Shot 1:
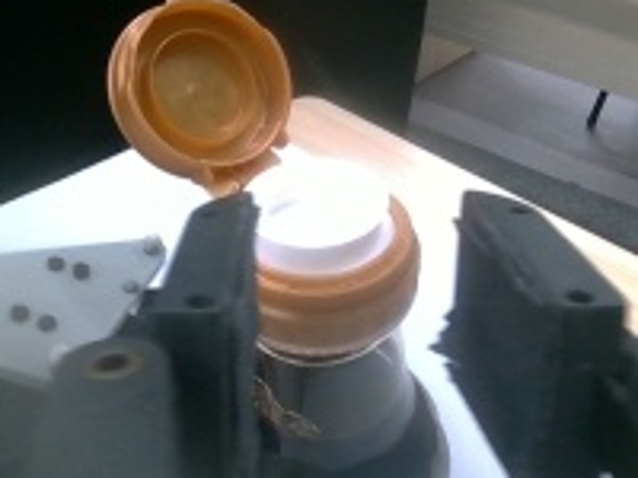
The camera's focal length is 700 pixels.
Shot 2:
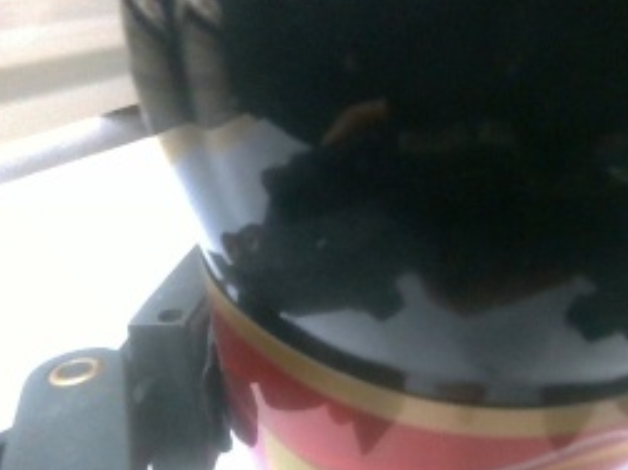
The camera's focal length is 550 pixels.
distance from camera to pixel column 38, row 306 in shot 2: 249 mm
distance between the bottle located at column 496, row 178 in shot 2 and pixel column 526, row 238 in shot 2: 5 mm
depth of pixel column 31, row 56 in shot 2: 1320 mm
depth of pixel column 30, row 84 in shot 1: 918 mm
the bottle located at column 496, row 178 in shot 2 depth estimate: 35 mm
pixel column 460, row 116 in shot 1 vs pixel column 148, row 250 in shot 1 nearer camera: Pixel column 148, row 250 in shot 1
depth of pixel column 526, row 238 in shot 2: 36 mm
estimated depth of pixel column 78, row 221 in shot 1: 515 mm
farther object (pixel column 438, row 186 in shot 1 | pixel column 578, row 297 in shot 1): Pixel column 438, row 186 in shot 1
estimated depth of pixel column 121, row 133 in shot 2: 1642 mm
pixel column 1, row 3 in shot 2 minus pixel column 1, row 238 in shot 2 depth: 903 mm
